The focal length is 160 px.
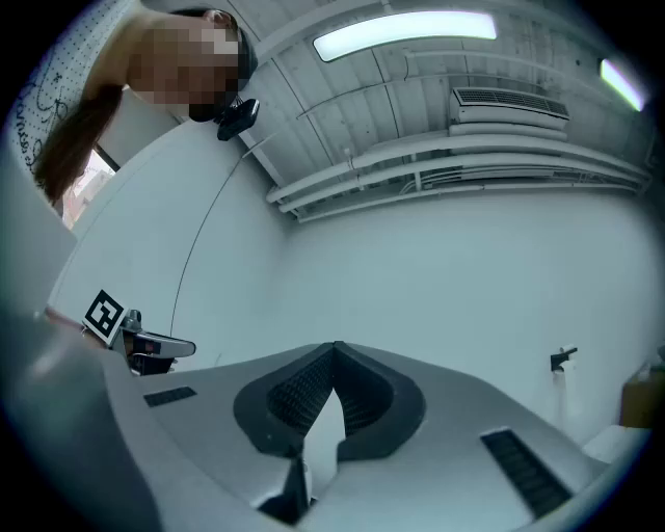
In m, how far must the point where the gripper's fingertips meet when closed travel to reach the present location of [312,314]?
1.056

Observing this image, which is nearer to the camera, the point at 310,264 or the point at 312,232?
the point at 310,264

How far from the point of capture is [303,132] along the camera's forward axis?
114.0 cm

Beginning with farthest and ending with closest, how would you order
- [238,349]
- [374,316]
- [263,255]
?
[263,255], [238,349], [374,316]

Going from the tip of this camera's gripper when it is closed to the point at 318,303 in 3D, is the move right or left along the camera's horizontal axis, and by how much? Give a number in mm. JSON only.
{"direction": "left", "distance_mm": 101}

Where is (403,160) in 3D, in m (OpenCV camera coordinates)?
(0.642, -0.953, 1.201)

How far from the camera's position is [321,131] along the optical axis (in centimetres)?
112.2

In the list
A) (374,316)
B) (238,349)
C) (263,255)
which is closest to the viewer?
(374,316)

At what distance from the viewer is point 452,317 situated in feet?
2.363

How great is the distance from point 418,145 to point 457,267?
87.0 centimetres

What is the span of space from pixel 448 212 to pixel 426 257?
1.524ft

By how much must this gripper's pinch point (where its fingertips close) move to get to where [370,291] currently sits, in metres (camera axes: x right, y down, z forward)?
(0.254, 0.121, 0.906)

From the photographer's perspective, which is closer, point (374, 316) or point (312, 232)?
point (374, 316)

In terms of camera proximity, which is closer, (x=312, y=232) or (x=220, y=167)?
(x=220, y=167)

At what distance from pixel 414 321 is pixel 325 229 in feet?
3.664

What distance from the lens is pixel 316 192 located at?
1.325 meters

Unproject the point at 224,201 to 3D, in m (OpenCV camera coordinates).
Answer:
(-0.872, -0.518, 1.067)

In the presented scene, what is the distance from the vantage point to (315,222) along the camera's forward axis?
1.641m

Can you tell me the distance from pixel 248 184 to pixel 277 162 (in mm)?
378

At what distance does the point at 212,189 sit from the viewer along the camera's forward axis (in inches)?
38.43

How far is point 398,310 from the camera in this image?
2.873 feet

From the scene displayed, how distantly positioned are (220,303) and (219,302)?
1.1 centimetres

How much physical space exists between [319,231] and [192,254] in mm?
1099

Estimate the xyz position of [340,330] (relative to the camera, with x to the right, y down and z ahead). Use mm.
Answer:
(46, 423, 960)

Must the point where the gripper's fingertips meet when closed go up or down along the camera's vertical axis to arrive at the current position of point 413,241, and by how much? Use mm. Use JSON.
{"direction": "up", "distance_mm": 224}

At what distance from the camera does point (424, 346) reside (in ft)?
2.349

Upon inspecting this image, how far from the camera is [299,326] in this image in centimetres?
109.5
